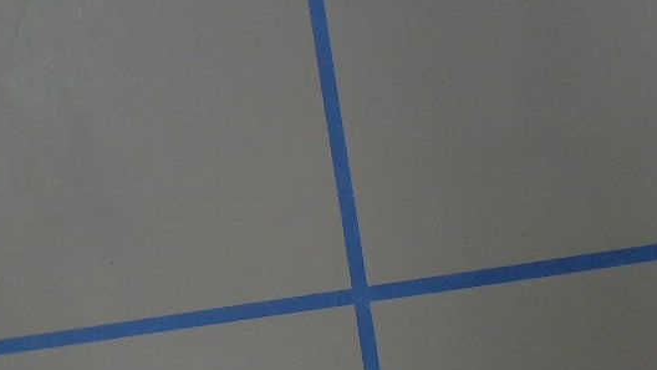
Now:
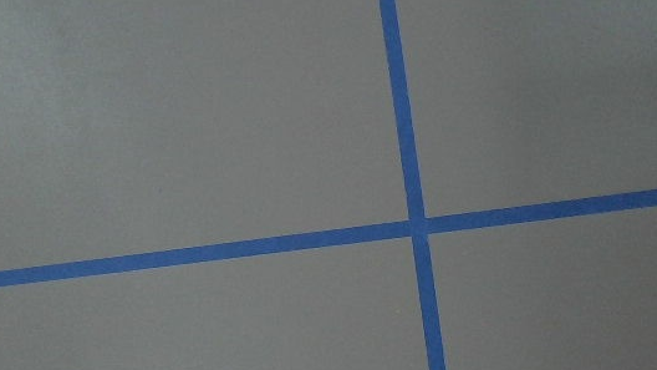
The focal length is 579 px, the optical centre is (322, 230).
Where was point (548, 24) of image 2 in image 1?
[483, 93]
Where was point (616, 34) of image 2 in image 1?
[550, 101]
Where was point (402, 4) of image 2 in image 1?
[340, 75]
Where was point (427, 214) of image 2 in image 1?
[369, 283]
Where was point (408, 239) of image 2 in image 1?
[351, 307]
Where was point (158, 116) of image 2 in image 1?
[105, 190]
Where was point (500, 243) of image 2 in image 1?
[440, 309]
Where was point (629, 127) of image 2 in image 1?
[562, 194]
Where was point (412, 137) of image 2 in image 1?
[353, 207]
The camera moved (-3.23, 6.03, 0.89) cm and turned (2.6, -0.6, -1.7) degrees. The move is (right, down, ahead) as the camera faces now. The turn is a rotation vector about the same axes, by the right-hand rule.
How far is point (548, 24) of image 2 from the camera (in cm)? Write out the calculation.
In image 1: (483, 93)
Lens distortion: small
With the camera's turn undone = (483, 93) rotated by (-2.6, 0.6, 1.7) degrees = (492, 125)
Shift in y = 125 - 24 = 101 px
Pixels from centre = 125 - 230 = -105 px
Depth = (focal length * move down - pixels from centre * move ahead) / shift = (579 * 6.03 - (-105) * 0.89) / 101 = (3491.37 - (-93.45)) / 101 = 3584.82 / 101 = 35.5 cm
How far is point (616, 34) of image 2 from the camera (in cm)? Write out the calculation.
In image 1: (550, 101)
Lens distortion: small
With the camera's turn undone = (550, 101) rotated by (-2.6, 0.6, 1.7) degrees = (558, 135)
Shift in y = 135 - 34 = 101 px
Pixels from centre = 135 - 230 = -95 px
Depth = (focal length * move down - pixels from centre * move ahead) / shift = (579 * 6.03 - (-95) * 0.89) / 101 = (3491.37 - (-84.55)) / 101 = 3575.92 / 101 = 35.4 cm
